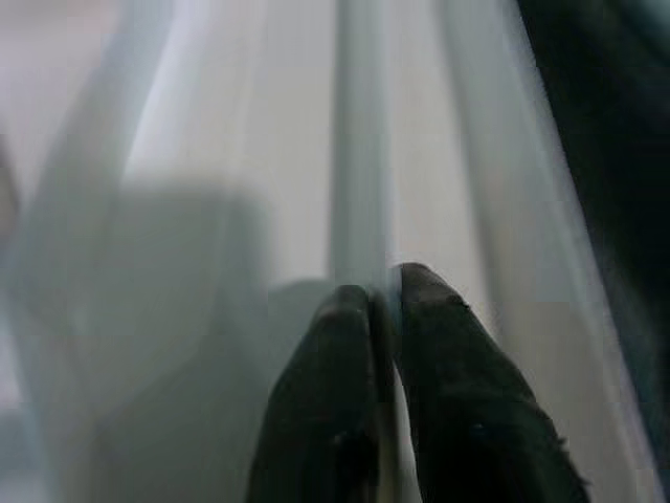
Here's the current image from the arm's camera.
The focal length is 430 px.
**the depth at the spot at column 246, row 124?
A. 15.8 cm
B. 36.4 cm
C. 55.2 cm
D. 24.0 cm**
A

**Checking: how far is the spot at column 263, row 147 from my camera right now?
A. 3.2 cm
B. 7.0 cm
C. 15.3 cm**
C

**farther from camera: the spot at column 139, row 210 or the spot at column 330, row 368?
A. the spot at column 330, row 368
B. the spot at column 139, row 210**
B

**How far is the spot at column 263, row 147 away from the spot at column 330, row 368?
A. 21.3 cm
B. 10.7 cm
C. 42.5 cm**
B

**How far apart, point to point, are the spot at column 447, row 70 and the spot at column 139, row 210?
A. 12.3 cm
B. 6.7 cm
C. 2.0 cm
D. 3.6 cm**
A

**how far away is the spot at column 198, row 141 from the camera in this shot
A. 8.4 cm
B. 4.6 cm
C. 2.6 cm
D. 15.3 cm**
D

